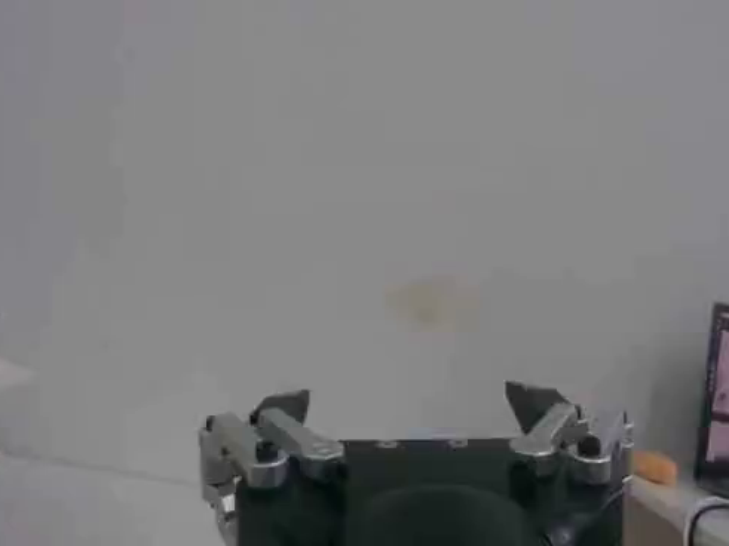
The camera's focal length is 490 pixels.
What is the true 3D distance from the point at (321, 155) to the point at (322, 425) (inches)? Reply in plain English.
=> distance from the point at (321, 155) to the point at (322, 425) is roughly 14.8 in
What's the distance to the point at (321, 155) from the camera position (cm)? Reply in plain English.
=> Along the camera's viewing axis, the point at (321, 155) is 67.6 cm out.
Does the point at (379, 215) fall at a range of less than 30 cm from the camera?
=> No
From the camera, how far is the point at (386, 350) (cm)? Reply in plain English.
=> Relative to the camera, the point at (386, 350) sits at a depth of 68.8 cm.
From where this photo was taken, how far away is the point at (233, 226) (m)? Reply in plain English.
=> The depth of the point at (233, 226) is 0.665 m.
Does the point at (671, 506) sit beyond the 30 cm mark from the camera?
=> Yes
